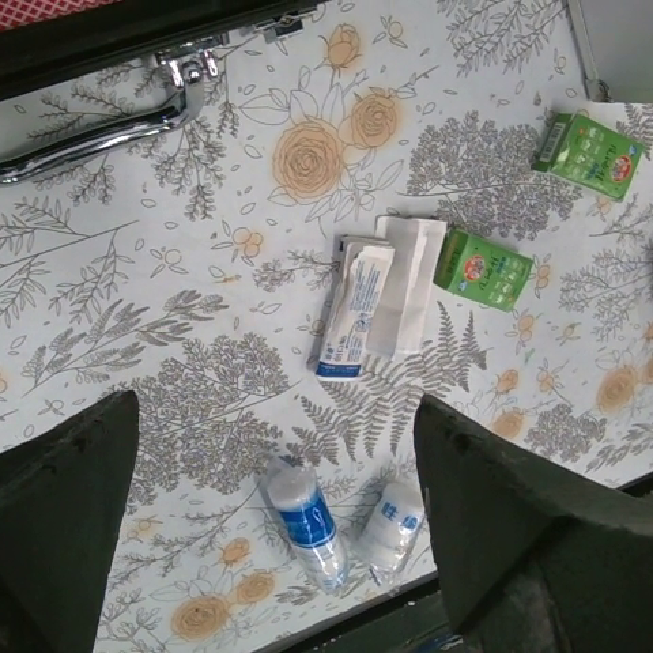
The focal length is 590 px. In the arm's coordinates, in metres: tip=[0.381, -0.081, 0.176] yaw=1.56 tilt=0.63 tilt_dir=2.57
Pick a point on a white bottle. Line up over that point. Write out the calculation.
White bottle: at (291, 489)
Going straight down, the gripper lands at: (157, 263)
Error right in the image ≈ 0.067 m
Error up in the image ≈ -0.138 m
Image right, in the arm's axes = (cos(yaw), sin(yaw)) = (cos(1.56), sin(1.56)) = (0.011, 1.000)
Image up, in the arm's axes = (-sin(yaw), cos(yaw)) = (-1.000, 0.011)
Move = error right × image right + error up × image up = 0.067 × (0.011, 1.000) + (-0.138) × (-1.000, 0.011) = (0.139, 0.065) m
Target = tip + move = (0.381, -0.081) + (0.139, 0.065) = (0.520, -0.016) m
Length of the move = √(0.139² + 0.065²) = 0.153 m
Already lined up (within 0.02 m)? 0.153 ≥ 0.02, so no
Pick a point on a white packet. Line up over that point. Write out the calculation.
White packet: at (415, 234)
Going straight down, the gripper lands at: (157, 263)
Error right in the image ≈ 0.140 m
Error up in the image ≈ 0.009 m
Image right, in the arm's axes = (cos(yaw), sin(yaw)) = (cos(1.56), sin(1.56)) = (0.011, 1.000)
Image up, in the arm's axes = (-sin(yaw), cos(yaw)) = (-1.000, 0.011)
Move = error right × image right + error up × image up = 0.140 × (0.011, 1.000) + 0.009 × (-1.000, 0.011) = (-0.007, 0.140) m
Target = tip + move = (0.381, -0.081) + (-0.007, 0.140) = (0.374, 0.059) m
Length of the move = √((-0.007)² + 0.140²) = 0.140 m
Already lined up (within 0.02 m)? 0.140 ≥ 0.02, so no
